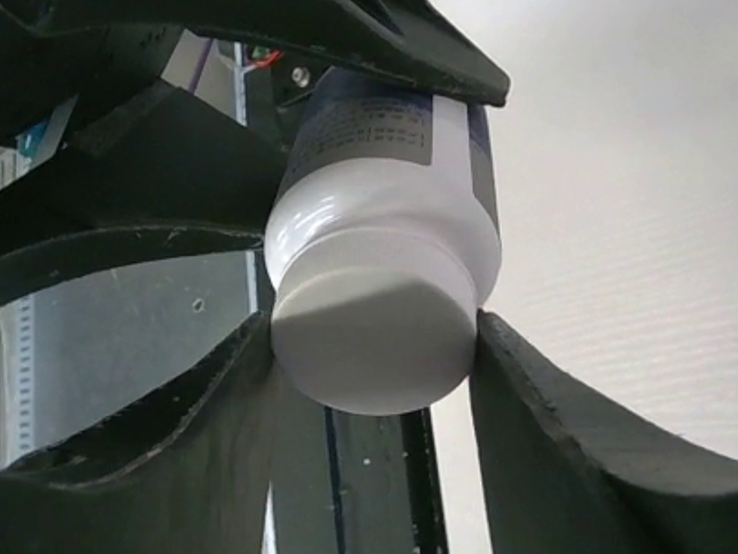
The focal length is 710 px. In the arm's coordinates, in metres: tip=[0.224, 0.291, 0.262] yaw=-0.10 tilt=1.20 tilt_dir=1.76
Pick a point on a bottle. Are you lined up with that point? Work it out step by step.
Bottle: at (382, 246)
Where the gripper would land if lowered vertically: (374, 326)
Gap right in the picture ≈ 0.018 m
Gap up in the picture ≈ 0.012 m
Picture right, in the arm's axes = (cos(yaw), sin(yaw)) = (cos(-0.10), sin(-0.10)) = (0.995, -0.100)
Picture up, in the arm's axes = (-sin(yaw), cos(yaw)) = (0.100, 0.995)
Move = gap right * picture right + gap up * picture up = 0.018 * (0.995, -0.100) + 0.012 * (0.100, 0.995) = (0.019, 0.010) m
Target = tip + move = (0.224, 0.291) + (0.019, 0.010) = (0.243, 0.301) m
Length of the move = sqrt(0.019^2 + 0.010^2) = 0.021 m
Lined up (within 0.02 m)? 0.021 >= 0.02, so no
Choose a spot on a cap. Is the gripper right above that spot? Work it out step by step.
Cap: at (375, 318)
Where the gripper would land if lowered vertically: (374, 326)
Gap right in the picture ≈ 0.015 m
Gap up in the picture ≈ 0.000 m
Picture right, in the arm's axes = (cos(yaw), sin(yaw)) = (cos(-0.10), sin(-0.10)) = (0.995, -0.100)
Picture up, in the arm's axes = (-sin(yaw), cos(yaw)) = (0.100, 0.995)
Move = gap right * picture right + gap up * picture up = 0.015 * (0.995, -0.100) + 0.000 * (0.100, 0.995) = (0.015, -0.002) m
Target = tip + move = (0.224, 0.291) + (0.015, -0.002) = (0.239, 0.289) m
Length of the move = sqrt(0.015^2 + (-0.002)^2) = 0.015 m
Lined up (within 0.02 m)? 0.015 < 0.02, so yes
